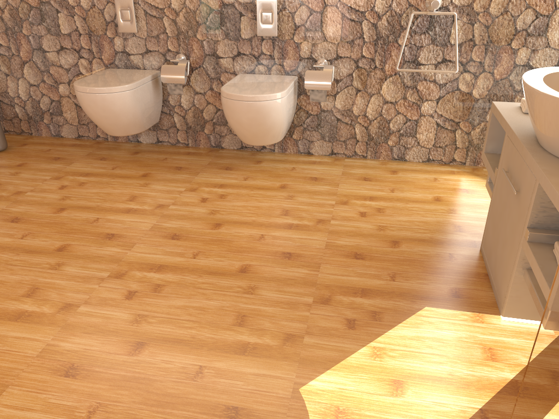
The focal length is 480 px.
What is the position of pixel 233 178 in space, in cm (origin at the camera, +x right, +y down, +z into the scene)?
(-27, -18, 282)

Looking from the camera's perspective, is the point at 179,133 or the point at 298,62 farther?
the point at 179,133

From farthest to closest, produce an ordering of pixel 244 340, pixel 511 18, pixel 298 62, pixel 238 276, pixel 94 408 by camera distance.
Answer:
pixel 298 62, pixel 511 18, pixel 238 276, pixel 244 340, pixel 94 408

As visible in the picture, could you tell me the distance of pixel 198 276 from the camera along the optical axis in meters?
1.95

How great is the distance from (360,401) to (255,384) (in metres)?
0.31

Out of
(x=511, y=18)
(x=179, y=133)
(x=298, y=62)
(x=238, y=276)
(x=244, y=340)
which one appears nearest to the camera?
(x=244, y=340)

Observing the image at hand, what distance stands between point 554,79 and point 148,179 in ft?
6.79

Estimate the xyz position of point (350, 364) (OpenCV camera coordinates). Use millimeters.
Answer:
(224, 487, 1523)

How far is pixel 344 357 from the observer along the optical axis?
155 centimetres

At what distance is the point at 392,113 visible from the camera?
290 cm

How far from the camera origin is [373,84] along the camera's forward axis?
2.84m

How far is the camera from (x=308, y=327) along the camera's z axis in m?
1.68

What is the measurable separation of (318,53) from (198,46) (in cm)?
74

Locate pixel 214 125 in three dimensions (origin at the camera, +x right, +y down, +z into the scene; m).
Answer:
(-0.43, -0.55, 3.16)

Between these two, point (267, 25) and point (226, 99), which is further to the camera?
point (267, 25)

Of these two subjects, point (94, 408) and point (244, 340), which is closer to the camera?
point (94, 408)

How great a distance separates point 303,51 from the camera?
2839 mm

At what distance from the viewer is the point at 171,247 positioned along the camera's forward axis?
214 cm

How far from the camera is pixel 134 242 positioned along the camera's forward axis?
2.18m

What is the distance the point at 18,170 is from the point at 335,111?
1962 millimetres

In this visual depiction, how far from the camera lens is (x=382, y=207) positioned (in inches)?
97.8

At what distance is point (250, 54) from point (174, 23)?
495 millimetres

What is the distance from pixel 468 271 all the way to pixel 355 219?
0.60 m
